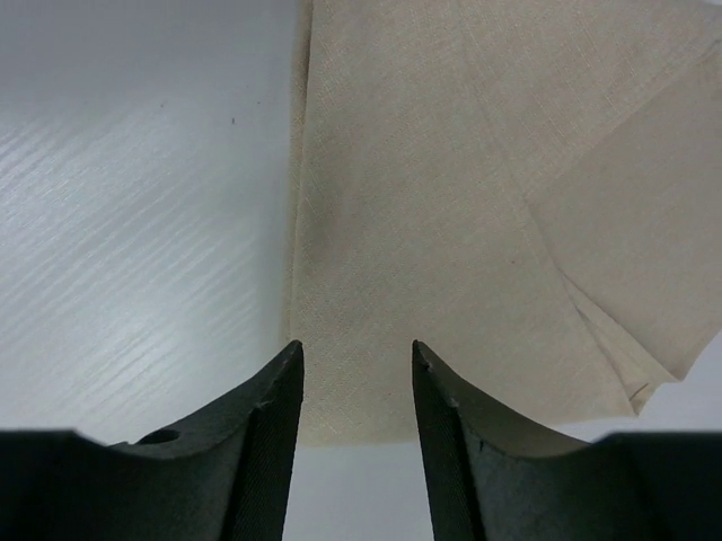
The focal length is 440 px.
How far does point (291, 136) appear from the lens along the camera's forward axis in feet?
0.60

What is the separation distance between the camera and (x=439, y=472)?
0.10 m

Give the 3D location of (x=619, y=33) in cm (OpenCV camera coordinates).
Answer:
(12.9, -11.8, 21.6)

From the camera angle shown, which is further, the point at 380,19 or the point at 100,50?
the point at 380,19

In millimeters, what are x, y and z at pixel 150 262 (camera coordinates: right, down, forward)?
(-86, -4, 181)

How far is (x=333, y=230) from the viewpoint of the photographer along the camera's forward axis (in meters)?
0.20

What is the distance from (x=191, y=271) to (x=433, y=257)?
11.4 cm

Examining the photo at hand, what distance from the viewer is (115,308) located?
7.15 inches

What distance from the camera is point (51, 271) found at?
0.17 meters

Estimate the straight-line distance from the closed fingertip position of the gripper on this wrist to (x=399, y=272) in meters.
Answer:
0.07

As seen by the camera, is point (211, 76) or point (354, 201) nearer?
point (211, 76)

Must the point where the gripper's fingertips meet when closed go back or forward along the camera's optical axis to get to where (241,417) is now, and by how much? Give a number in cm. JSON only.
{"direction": "back", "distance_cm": 7.1}

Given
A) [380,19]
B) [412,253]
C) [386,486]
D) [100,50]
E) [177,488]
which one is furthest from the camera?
[386,486]

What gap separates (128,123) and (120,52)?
2.4cm

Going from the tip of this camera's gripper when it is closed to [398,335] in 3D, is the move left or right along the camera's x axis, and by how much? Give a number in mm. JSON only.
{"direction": "right", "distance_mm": 22}

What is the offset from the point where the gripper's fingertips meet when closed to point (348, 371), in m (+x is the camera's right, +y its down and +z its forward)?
(-0.004, 0.030, 0.076)

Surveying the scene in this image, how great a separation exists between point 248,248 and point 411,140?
0.09 metres

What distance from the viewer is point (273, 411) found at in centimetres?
9.8

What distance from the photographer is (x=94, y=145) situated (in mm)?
162

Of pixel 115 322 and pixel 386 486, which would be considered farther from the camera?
pixel 386 486

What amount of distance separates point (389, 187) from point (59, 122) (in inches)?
5.15

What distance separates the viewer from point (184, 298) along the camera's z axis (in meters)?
0.19

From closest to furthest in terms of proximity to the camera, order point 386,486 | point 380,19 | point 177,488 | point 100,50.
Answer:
point 177,488, point 100,50, point 380,19, point 386,486

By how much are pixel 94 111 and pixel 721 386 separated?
1.453ft

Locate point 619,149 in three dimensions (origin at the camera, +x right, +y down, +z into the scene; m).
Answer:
(0.142, -0.067, 0.238)

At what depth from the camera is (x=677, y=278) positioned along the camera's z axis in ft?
0.93
